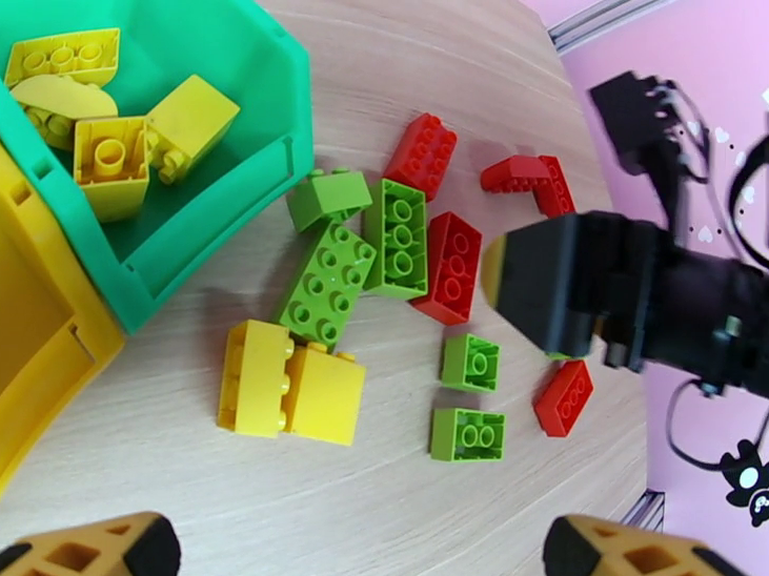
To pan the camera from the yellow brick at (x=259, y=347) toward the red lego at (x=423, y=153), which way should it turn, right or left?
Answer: Right.
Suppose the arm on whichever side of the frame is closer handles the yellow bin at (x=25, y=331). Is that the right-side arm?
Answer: No.
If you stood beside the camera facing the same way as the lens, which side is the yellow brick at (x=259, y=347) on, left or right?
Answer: Left.
